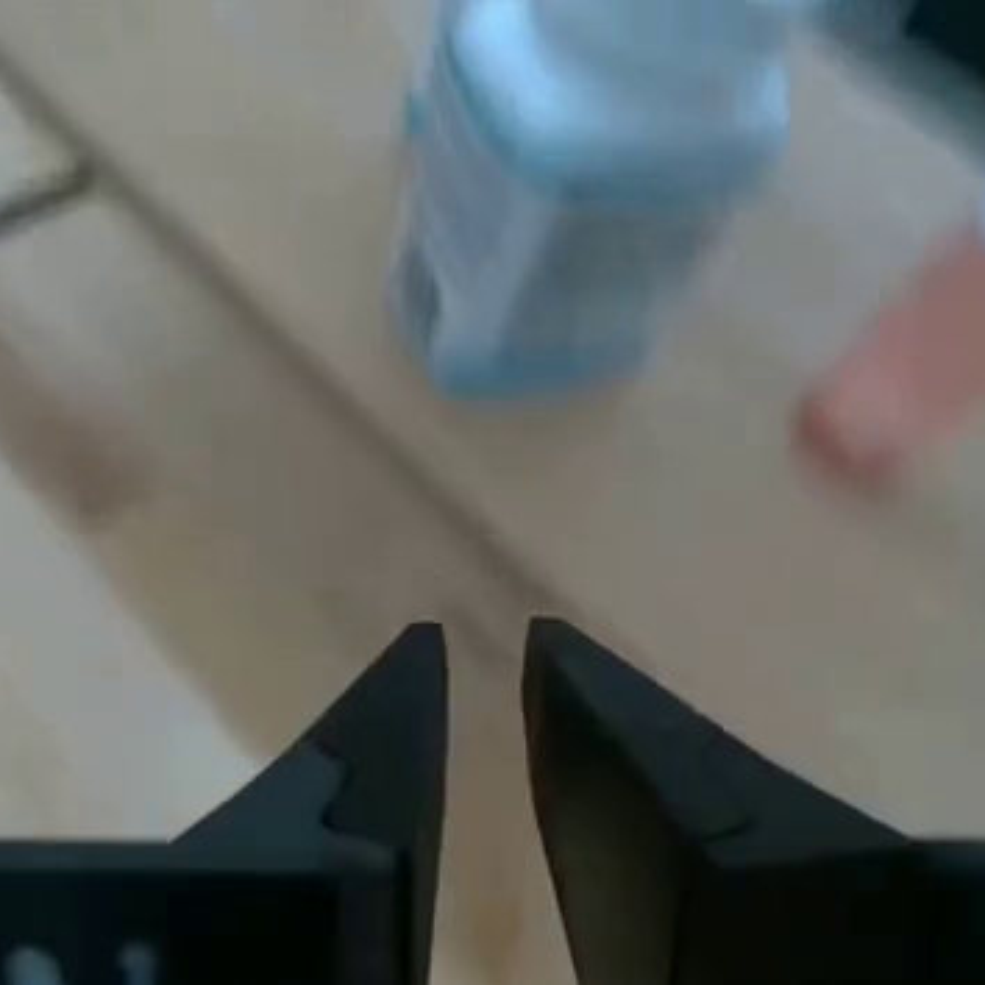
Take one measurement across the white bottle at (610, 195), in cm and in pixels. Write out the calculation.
True span ≈ 5.6 cm
Opposite edges: (411, 170), (723, 210)
Span in pixels = √((723 - 411)² + (210 - 170)²) = 315 px
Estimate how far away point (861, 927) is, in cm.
4.0
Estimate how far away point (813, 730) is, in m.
0.154
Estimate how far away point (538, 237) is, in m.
0.143
